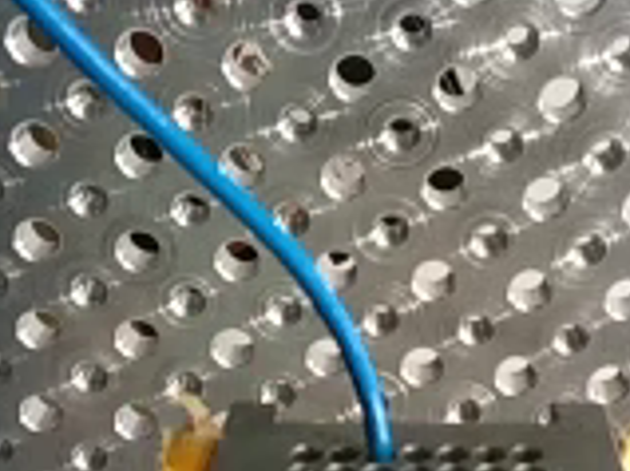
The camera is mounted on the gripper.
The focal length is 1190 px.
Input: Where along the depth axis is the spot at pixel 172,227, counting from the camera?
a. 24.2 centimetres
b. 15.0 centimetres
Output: a
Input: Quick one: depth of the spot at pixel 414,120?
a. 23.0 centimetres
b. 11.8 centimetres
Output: a
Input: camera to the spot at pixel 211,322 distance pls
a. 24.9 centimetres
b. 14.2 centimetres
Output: a
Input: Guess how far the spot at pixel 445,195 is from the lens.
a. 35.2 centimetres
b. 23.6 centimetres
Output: b
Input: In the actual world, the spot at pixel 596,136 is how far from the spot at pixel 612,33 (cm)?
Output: 2.0 centimetres.
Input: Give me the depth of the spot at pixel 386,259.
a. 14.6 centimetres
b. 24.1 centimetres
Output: b
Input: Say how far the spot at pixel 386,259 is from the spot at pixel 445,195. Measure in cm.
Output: 1.8 centimetres.
